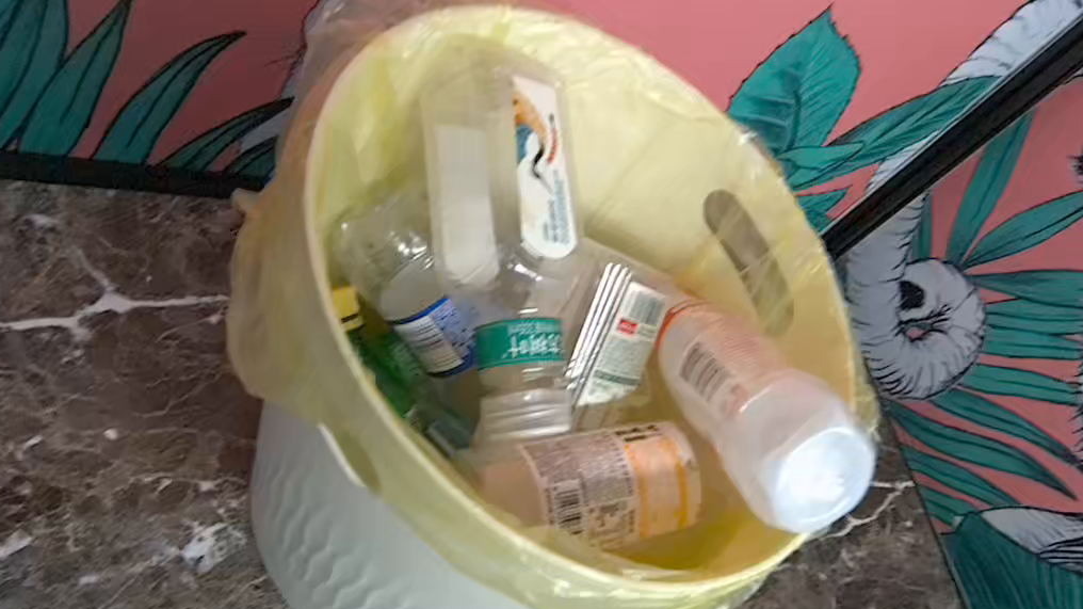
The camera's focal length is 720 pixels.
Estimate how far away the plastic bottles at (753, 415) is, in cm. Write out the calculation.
Actual span ~ 5.0 cm
Opposite edges: (711, 447), (808, 374)
Apparent span = sqrt((808 - 711)**2 + (447 - 374)**2) = 121 px
Depth = focal length * actual span / apparent span = 720 * 5.0 / 121 = 29.8 cm
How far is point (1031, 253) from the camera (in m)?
0.790
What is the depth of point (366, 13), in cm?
29.0
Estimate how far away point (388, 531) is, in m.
0.269
